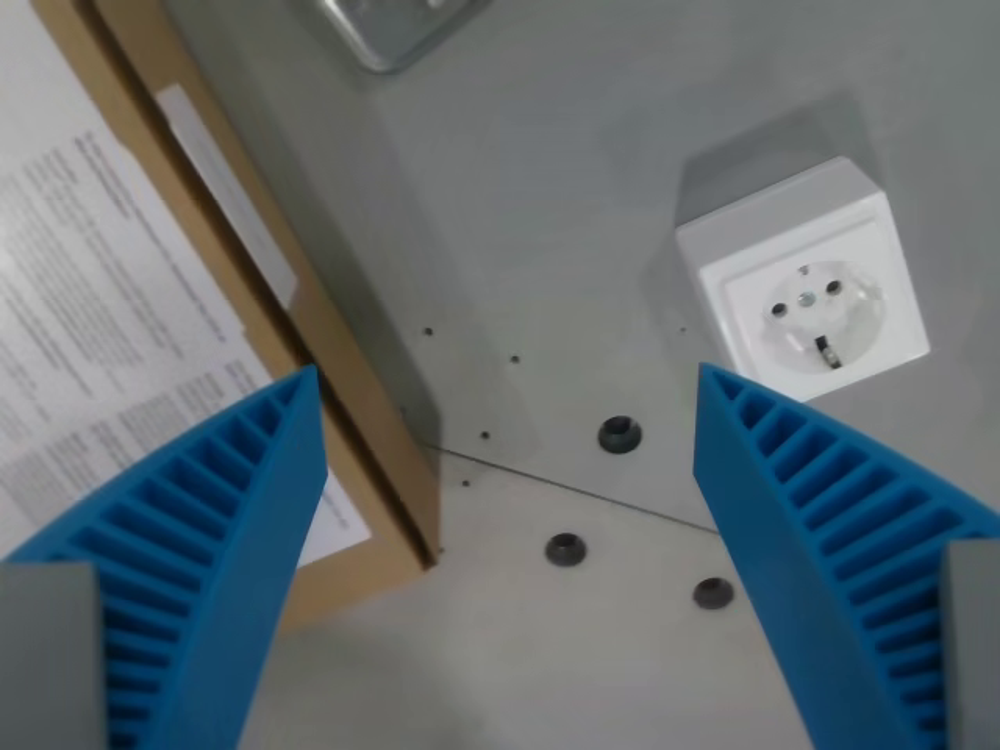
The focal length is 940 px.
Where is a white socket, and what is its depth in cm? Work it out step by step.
Pixel: (800, 274)
Endpoints: (769, 188), (846, 385)
Size in pixels = sqrt((846 - 769)**2 + (385 - 188)**2) = 212 px
Physical size ~ 7.4 cm
Distance from the camera = focal length * physical size / size in pixels = 940 * 7.4 / 212 = 32.8 cm
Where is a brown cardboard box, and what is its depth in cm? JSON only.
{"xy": [122, 47], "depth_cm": 27.1}
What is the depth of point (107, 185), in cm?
28.5
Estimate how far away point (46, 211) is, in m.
0.290
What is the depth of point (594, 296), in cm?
36.2
